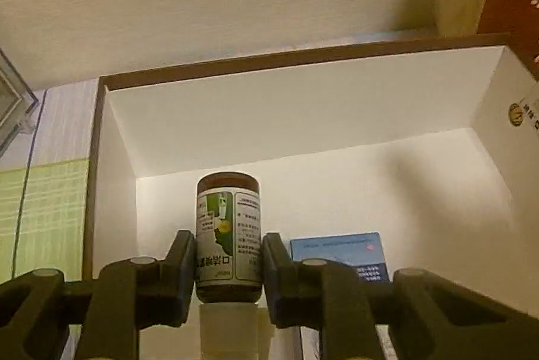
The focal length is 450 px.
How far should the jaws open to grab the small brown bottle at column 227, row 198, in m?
0.022
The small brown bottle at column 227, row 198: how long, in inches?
1.8
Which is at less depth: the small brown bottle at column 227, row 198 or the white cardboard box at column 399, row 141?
small brown bottle
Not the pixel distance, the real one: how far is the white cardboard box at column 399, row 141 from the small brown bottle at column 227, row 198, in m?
0.296
